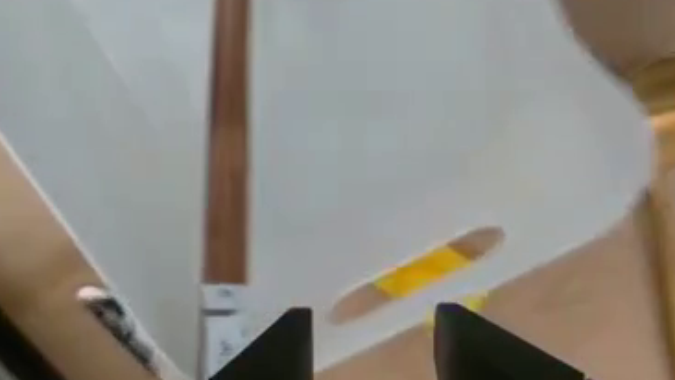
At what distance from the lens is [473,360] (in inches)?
3.34

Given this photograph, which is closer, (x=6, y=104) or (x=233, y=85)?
(x=233, y=85)

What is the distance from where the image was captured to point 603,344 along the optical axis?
252 mm

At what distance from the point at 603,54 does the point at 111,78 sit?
0.17m

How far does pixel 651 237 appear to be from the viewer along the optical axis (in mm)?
237

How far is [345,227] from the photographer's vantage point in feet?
0.77

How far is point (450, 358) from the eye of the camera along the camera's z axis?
0.307ft

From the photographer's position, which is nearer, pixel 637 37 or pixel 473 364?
pixel 473 364

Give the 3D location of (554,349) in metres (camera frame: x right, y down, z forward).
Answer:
(0.091, 0.068, 0.253)

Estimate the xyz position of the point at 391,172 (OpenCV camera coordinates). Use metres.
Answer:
(0.020, -0.006, 0.227)

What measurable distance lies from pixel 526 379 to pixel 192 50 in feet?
0.57

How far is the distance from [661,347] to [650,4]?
14.0cm

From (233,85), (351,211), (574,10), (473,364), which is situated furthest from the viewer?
(351,211)

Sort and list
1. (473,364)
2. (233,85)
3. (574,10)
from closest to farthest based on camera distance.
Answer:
1. (473,364)
2. (233,85)
3. (574,10)

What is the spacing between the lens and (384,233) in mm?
235

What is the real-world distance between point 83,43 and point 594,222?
0.20 meters

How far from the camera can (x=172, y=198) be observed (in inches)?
9.06

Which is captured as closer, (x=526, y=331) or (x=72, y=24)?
(x=72, y=24)

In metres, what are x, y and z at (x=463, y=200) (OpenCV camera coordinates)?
(0.048, 0.004, 0.230)

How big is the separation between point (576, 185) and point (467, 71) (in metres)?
0.06

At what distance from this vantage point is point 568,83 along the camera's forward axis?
8.53 inches

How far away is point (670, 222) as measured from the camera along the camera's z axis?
0.23 metres

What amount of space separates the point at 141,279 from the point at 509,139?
0.15 m
